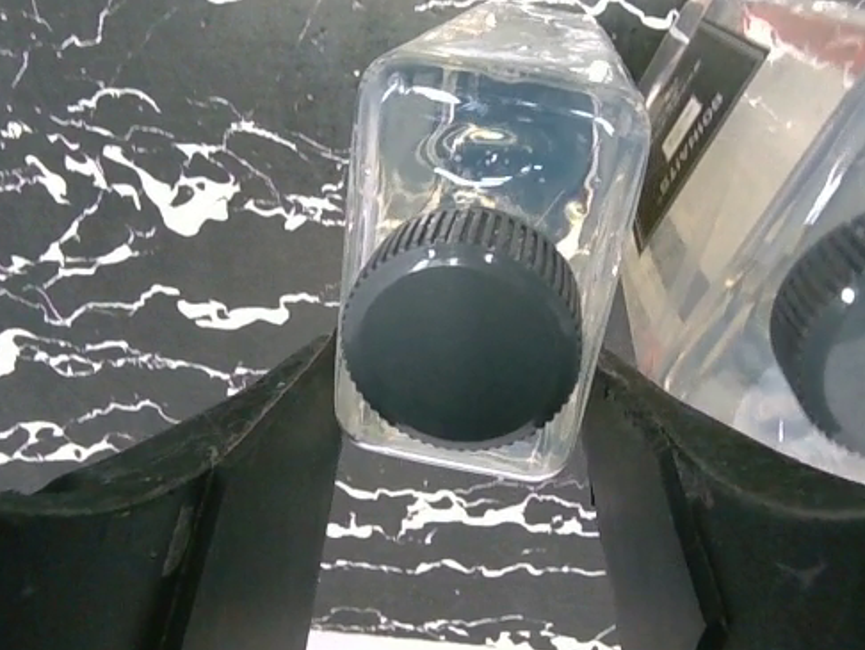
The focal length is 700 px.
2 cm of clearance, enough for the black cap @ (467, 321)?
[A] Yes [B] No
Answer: [B] No
